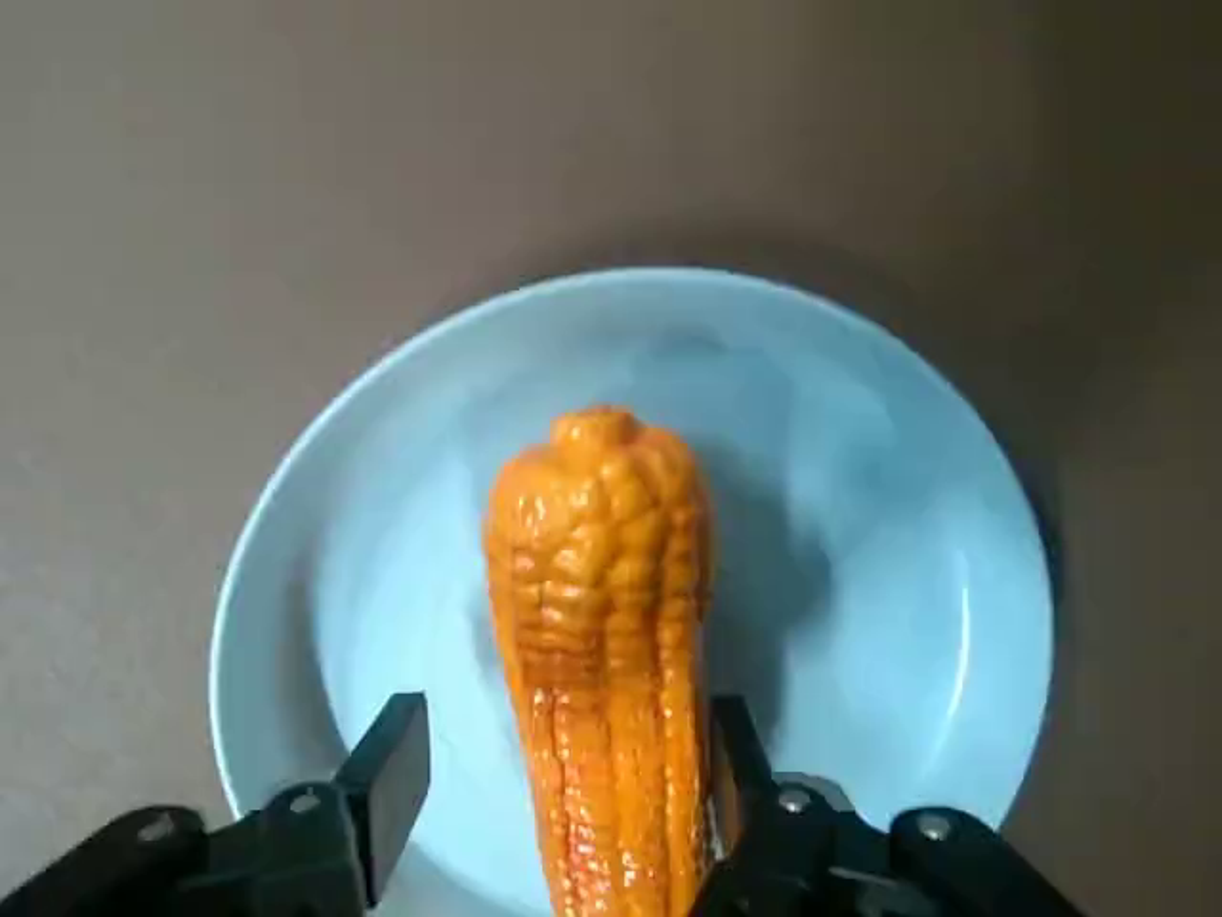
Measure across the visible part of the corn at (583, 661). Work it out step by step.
Physical size ≈ 3.5 cm
Endpoints: (503, 661), (697, 661)
Apparent size = 697 - 503 = 194 px
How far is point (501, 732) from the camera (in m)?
0.179
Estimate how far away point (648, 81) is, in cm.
15.5
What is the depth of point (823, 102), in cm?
15.9
